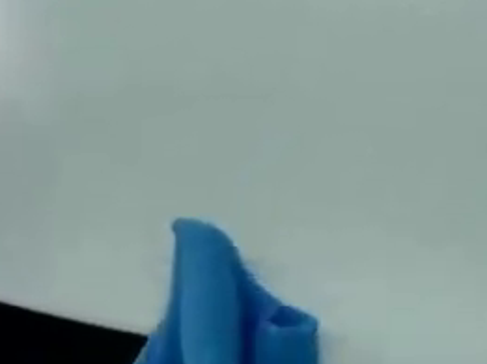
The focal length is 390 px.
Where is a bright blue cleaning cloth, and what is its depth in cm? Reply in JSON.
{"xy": [224, 346], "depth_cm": 10.6}
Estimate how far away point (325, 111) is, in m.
0.170
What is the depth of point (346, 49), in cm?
18.1
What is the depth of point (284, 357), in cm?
10.6
